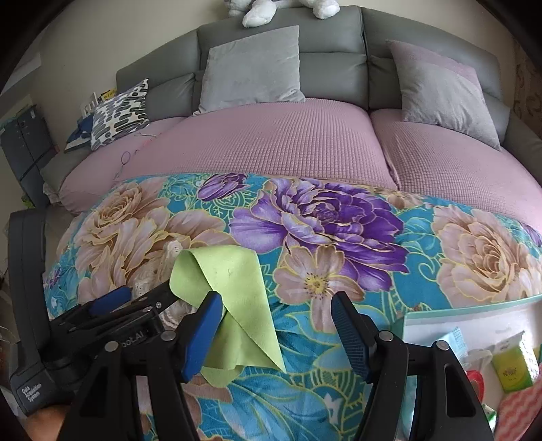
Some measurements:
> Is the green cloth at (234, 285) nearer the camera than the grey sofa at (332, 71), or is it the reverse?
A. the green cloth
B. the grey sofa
A
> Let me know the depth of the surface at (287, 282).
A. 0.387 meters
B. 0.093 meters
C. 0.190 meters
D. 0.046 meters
C
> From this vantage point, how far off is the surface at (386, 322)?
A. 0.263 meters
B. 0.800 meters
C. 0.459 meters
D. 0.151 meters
D
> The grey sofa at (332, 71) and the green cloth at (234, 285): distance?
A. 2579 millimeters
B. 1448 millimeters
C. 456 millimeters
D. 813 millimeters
D
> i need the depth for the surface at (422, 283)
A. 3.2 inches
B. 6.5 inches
B
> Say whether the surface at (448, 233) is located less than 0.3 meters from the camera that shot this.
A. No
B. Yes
B
